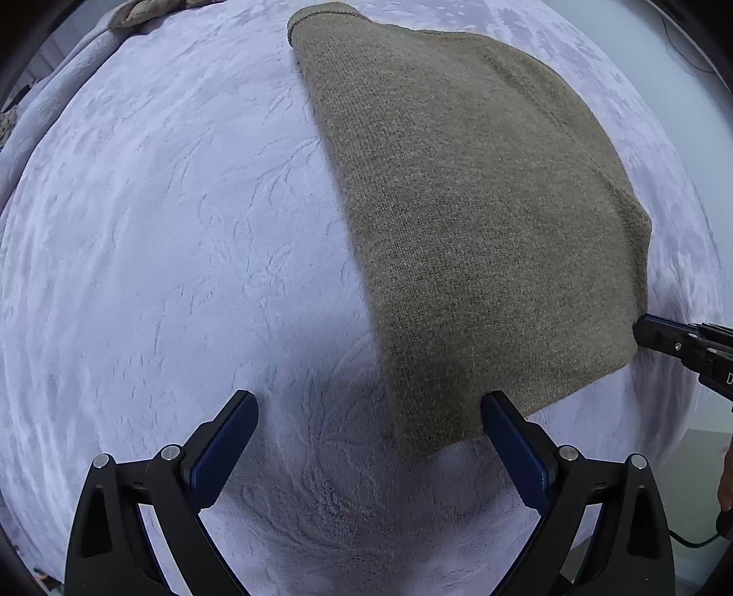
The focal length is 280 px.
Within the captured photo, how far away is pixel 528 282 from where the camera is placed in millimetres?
132

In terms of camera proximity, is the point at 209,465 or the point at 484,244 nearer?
the point at 209,465

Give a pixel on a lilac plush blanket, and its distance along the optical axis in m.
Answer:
(160, 229), 0.133 m

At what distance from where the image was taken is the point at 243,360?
0.12 m

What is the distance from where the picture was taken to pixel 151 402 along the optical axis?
11.7cm

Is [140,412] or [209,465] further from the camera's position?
[140,412]

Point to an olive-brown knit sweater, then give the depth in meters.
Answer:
(476,220), 0.136 meters

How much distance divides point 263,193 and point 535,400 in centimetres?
18.0

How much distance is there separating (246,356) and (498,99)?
0.24 m

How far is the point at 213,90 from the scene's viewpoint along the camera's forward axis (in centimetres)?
14.8

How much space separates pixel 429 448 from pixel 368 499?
0.128 ft

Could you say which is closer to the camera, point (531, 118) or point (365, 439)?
point (365, 439)

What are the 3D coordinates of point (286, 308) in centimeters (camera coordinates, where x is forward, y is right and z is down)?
(12.9, -3.8, -0.1)

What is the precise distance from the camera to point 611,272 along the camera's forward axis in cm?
13.4

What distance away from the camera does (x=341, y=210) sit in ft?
0.45

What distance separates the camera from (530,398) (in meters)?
0.12

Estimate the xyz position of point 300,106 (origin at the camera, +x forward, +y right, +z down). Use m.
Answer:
(0.149, -0.044, -0.134)

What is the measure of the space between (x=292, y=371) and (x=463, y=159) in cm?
14.7

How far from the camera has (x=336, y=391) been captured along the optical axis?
0.408 feet
